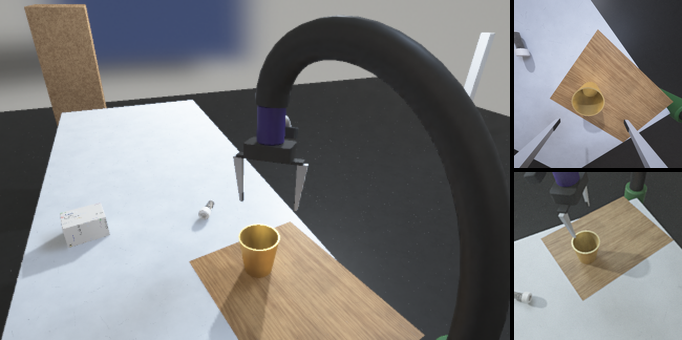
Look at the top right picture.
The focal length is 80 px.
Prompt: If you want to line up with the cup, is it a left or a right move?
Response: left

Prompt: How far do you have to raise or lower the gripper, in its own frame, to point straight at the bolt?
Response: up: 14cm

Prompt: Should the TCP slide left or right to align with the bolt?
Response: left

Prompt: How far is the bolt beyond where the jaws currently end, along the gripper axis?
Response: 11cm

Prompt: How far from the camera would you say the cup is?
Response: 27cm

